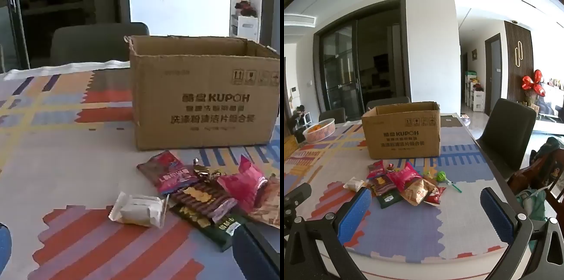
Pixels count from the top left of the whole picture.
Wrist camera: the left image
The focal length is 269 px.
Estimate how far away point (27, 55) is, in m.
1.701
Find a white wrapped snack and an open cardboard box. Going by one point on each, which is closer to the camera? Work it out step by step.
White wrapped snack: pixel (137, 209), depth ≈ 28.8 cm
Open cardboard box: pixel (206, 96), depth ≈ 35.8 cm
Comparison: 28.8 < 35.8
Answer: white wrapped snack
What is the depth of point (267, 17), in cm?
291.7
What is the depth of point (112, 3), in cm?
149.8
